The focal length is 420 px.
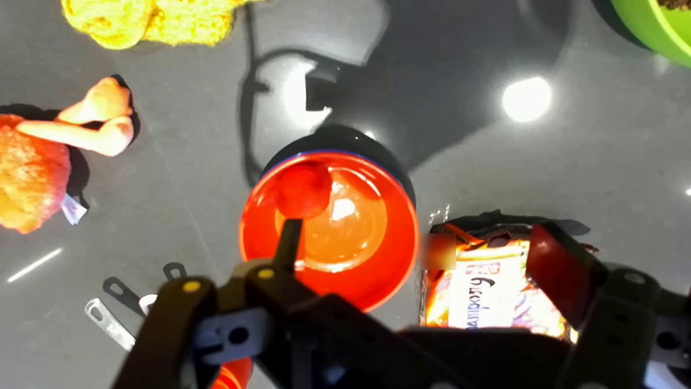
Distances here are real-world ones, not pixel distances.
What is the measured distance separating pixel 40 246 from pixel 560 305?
43.4 cm

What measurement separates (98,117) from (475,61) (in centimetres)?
29.9

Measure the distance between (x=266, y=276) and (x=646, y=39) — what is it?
0.28m

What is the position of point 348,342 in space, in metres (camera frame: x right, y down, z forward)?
(0.001, 0.029, 0.083)

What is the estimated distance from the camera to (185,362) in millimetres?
83

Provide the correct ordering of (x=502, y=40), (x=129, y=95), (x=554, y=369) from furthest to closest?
(x=129, y=95) > (x=502, y=40) > (x=554, y=369)

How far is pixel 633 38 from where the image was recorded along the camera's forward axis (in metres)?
0.32

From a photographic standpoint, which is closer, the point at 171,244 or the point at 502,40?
the point at 502,40

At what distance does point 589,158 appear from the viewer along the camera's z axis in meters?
0.35

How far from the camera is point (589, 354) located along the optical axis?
0.258 ft

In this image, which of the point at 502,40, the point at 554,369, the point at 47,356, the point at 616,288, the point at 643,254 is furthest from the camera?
the point at 47,356

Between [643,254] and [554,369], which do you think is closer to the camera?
[554,369]

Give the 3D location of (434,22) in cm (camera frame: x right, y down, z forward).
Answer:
(6.9, -13.3, 32.3)

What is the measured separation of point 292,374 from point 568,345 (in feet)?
0.20

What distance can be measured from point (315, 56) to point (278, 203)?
0.12 m

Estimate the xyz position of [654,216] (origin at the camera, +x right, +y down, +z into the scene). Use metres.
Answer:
(0.269, 0.019, 0.368)

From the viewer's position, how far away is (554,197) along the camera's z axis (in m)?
0.36

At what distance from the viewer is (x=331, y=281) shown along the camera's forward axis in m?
0.38

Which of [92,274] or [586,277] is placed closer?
[586,277]

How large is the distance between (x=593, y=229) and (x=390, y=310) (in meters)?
0.20

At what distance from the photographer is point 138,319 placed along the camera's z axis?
41.5cm

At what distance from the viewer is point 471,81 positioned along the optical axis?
0.34 metres

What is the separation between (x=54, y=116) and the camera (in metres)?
0.35
